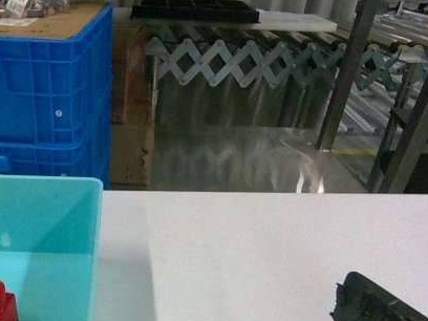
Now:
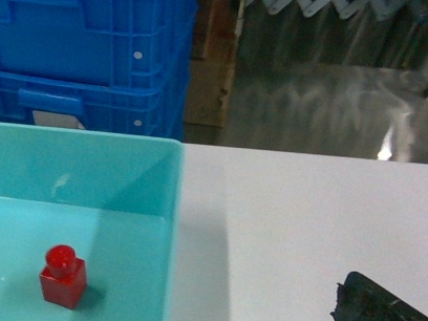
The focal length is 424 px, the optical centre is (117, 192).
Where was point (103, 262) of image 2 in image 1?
[33, 300]
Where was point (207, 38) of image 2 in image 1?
[125, 104]
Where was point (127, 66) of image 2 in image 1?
[49, 124]
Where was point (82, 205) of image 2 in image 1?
[11, 250]
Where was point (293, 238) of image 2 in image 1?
[210, 263]
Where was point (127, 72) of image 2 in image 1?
[50, 129]
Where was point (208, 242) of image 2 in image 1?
[133, 273]
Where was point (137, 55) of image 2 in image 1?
[58, 113]
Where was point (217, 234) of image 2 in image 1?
[142, 265]
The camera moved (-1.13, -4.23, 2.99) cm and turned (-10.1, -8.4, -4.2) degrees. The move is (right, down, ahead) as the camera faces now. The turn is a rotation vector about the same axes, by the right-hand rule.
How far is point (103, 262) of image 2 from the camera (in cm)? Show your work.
In image 1: (33, 300)
Lens distortion: small
Corrected for the turn = (33, 300) rotated by (10.1, 8.4, 4.2) degrees = (93, 218)
Parallax in y = 218 − 262 = -44 px
Pixels from centre = 218 − 192 = 26 px
Depth = (focal length × move down − pixels from centre × move ahead) ÷ parallax = (424 × (-4.23) − 26 × 2.99) ÷ (-44) = (-1793.52 − 77.74) ÷ (-44) = -1871.26 ÷ (-44) = 42.5 cm
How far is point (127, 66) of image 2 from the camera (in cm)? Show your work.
In image 1: (49, 124)
Lens distortion: small
Corrected for the turn = (49, 124) rotated by (10.1, 8.4, 4.2) degrees = (118, 43)
Parallax in y = 43 − 66 = -23 px
Pixels from centre = 43 − 192 = -149 px
Depth = (focal length × move down − pixels from centre × move ahead) ÷ parallax = (424 × (-4.23) − (-149) × 2.99) ÷ (-23) = (-1793.52 − (-445.51)) ÷ (-23) = -1348.01 ÷ (-23) = 58.6 cm
